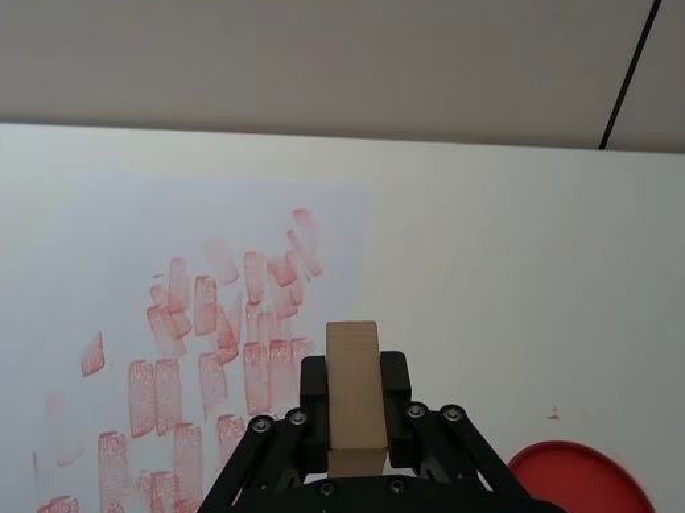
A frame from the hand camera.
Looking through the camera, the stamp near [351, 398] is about 160 millimeters away.
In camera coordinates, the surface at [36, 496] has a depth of 235 millimeters.
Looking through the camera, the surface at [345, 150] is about 374 millimeters away.
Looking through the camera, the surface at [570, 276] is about 294 millimeters away.
